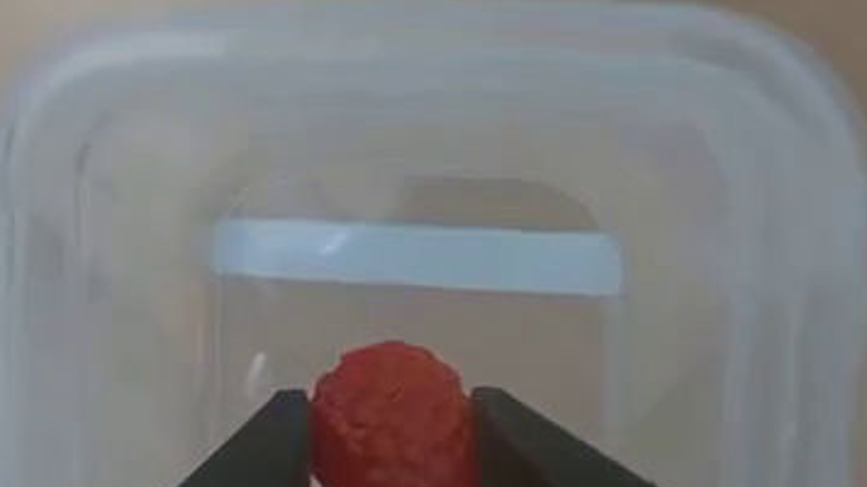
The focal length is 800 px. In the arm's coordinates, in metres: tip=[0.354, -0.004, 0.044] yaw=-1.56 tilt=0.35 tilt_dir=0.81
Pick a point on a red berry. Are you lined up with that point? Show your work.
Red berry: at (393, 441)
Spot straight below the gripper: (397, 415)
Error right in the image: about 0.001 m
Error up in the image: about 0.000 m
Image right, in the arm's axes = (cos(yaw), sin(yaw)) = (cos(-1.56), sin(-1.56)) = (0.011, -1.000)
Image up, in the arm's axes = (-sin(yaw), cos(yaw)) = (1.000, 0.011)
Move = error right * image right + error up * image up = 0.001 * (0.011, -1.000) + 0.000 * (1.000, 0.011) = (0.000, -0.001) m
Goal = tip + move = (0.354, -0.004) + (0.000, -0.001) = (0.354, -0.005) m
Length of the move = sqrt(0.000^2 + (-0.001)^2) = 0.001 m
Lined up (within 0.02 m)? 0.001 < 0.02, so yes
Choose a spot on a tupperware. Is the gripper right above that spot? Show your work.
Tupperware: at (424, 276)
Spot straight below the gripper: (397, 415)
Error right in the image: about -0.004 m
Error up in the image: about 0.013 m
Image right, in the arm's axes = (cos(yaw), sin(yaw)) = (cos(-1.56), sin(-1.56)) = (0.011, -1.000)
Image up, in the arm's axes = (-sin(yaw), cos(yaw)) = (1.000, 0.011)
Move = error right * image right + error up * image up = -0.004 * (0.011, -1.000) + 0.013 * (1.000, 0.011) = (0.013, 0.004) m
Goal = tip + move = (0.354, -0.004) + (0.013, 0.004) = (0.367, 0.000) m
Length of the move = sqrt(0.013^2 + 0.004^2) = 0.014 m
Lined up (within 0.02 m)? 0.014 < 0.02, so yes
